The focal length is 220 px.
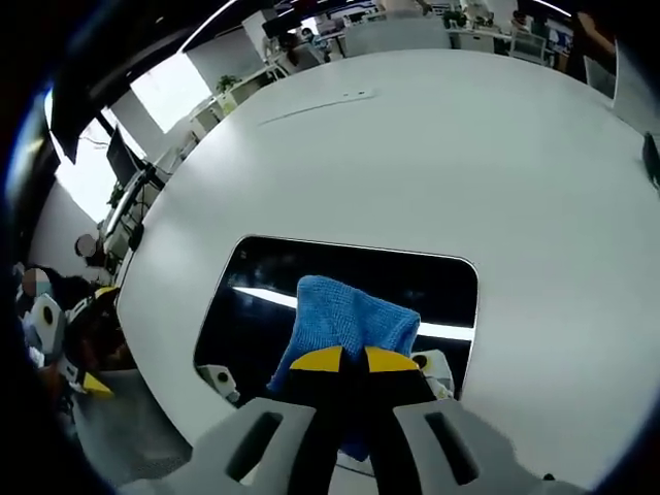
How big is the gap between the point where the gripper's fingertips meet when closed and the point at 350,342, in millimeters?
22

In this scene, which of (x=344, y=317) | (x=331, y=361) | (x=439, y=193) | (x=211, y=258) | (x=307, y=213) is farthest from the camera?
(x=211, y=258)

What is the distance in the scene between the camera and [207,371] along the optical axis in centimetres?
15.4

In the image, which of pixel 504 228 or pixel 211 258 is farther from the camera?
pixel 211 258

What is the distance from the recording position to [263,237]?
0.697ft

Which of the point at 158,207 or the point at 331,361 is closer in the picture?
the point at 331,361

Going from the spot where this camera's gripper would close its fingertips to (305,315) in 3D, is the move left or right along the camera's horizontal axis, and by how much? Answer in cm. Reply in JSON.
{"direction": "left", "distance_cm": 3.3}

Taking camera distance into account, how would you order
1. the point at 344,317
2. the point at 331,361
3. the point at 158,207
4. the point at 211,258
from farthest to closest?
the point at 158,207 → the point at 211,258 → the point at 344,317 → the point at 331,361

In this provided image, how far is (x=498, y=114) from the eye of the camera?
212 millimetres

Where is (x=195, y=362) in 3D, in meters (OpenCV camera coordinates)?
(-0.151, 0.115, 0.164)

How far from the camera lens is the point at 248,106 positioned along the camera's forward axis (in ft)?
2.245

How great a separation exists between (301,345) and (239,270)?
0.399 feet

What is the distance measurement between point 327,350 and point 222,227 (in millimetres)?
239

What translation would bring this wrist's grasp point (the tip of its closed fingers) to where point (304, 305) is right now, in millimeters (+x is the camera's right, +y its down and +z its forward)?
(-34, -22, -1)

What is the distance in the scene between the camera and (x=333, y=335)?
0.370 ft

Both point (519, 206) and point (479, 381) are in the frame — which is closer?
point (479, 381)

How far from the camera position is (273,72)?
278.1cm

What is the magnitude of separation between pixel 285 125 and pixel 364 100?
6.55 inches

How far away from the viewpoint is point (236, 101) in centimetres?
282.3

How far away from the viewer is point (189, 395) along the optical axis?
151 mm

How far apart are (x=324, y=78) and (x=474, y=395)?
2.593 feet

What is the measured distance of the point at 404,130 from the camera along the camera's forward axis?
24.2 cm

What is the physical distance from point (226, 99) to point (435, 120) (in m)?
4.255

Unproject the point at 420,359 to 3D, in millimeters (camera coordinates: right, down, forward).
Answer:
(47, 64, 112)

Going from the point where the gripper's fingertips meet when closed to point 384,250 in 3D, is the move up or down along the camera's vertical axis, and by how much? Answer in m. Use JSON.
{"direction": "up", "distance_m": 0.056}

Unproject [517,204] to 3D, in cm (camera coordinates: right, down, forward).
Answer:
(15.5, -4.1, 14.3)

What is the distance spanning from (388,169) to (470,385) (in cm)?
20.5
